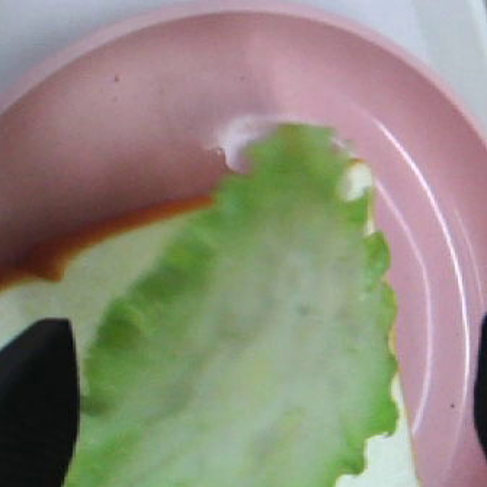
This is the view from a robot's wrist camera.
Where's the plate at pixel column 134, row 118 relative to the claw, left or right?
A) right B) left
B
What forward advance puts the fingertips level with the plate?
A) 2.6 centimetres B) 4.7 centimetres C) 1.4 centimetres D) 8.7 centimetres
D
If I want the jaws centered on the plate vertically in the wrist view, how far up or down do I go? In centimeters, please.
1.8 centimetres up
